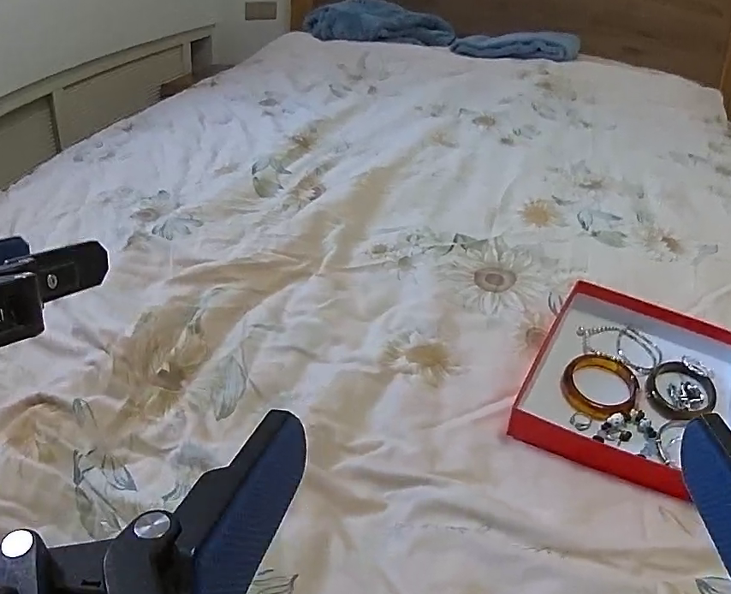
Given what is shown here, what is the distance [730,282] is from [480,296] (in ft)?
1.140

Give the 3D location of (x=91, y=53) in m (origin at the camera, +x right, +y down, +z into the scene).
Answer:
(-1.067, -0.846, 1.612)

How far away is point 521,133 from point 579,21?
963 mm

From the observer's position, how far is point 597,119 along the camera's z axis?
1.211 meters

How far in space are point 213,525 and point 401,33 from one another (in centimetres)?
176.2

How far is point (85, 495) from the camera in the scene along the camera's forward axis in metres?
0.367

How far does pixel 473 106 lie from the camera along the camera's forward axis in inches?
47.39

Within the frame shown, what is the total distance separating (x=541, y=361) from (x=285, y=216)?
1.449 ft

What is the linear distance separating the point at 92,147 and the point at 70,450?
93.5 centimetres

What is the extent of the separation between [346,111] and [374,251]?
628 millimetres

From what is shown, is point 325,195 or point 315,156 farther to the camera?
point 315,156

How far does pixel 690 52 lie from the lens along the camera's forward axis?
4.976 feet

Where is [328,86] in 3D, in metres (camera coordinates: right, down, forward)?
(-0.123, -0.573, 1.384)

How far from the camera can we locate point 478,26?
1767 mm

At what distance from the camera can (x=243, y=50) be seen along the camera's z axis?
2.254 meters

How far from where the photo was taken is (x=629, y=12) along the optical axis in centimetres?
153.5

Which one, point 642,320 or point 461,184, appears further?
point 461,184

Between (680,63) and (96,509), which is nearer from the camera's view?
(96,509)

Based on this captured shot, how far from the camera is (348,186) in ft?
2.580

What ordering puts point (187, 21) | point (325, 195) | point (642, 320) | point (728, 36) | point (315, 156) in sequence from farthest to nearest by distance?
point (187, 21) > point (728, 36) > point (315, 156) > point (325, 195) > point (642, 320)

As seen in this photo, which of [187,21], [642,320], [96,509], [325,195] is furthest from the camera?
[187,21]

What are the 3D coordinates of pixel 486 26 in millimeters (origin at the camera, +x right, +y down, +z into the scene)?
(412, -1012, 1757)

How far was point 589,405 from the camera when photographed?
441 millimetres
